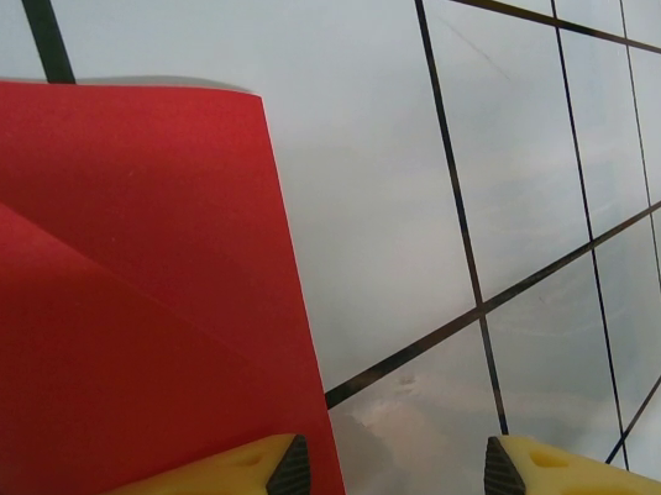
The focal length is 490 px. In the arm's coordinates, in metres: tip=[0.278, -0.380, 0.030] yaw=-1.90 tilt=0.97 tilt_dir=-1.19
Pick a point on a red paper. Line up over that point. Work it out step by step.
Red paper: at (153, 343)
Going straight down, the gripper lands at: (325, 440)
Offset right in the picture ~ -0.038 m
Offset up in the picture ~ 0.022 m
Picture right, in the arm's axes = (cos(yaw), sin(yaw)) = (cos(-1.90), sin(-1.90)) = (-0.323, -0.946)
Picture up, in the arm's axes = (-sin(yaw), cos(yaw)) = (0.946, -0.323)
Move = offset right * picture right + offset up * picture up = -0.038 * (-0.323, -0.946) + 0.022 * (0.946, -0.323) = (0.033, 0.029) m
Goal = tip + move = (0.278, -0.380) + (0.033, 0.029) = (0.311, -0.351) m
Distance to move = sqrt(0.033**2 + 0.029**2) = 0.044 m
Lined up already (within 0.02 m)? 0.044 >= 0.02, so no
